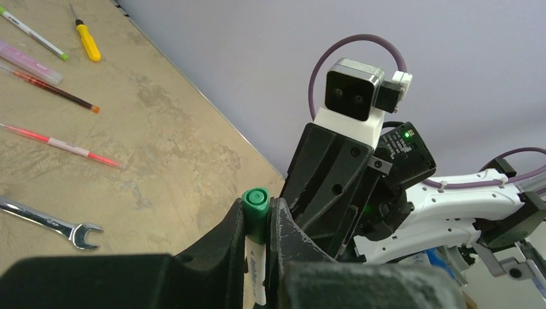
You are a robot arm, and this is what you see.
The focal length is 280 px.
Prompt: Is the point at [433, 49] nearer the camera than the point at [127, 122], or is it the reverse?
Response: The point at [127, 122]

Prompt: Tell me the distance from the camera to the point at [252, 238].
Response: 0.134 m

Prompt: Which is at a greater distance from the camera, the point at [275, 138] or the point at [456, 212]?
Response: The point at [275, 138]

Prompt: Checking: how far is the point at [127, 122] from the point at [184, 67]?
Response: 0.325 m

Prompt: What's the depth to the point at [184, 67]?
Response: 0.757 m

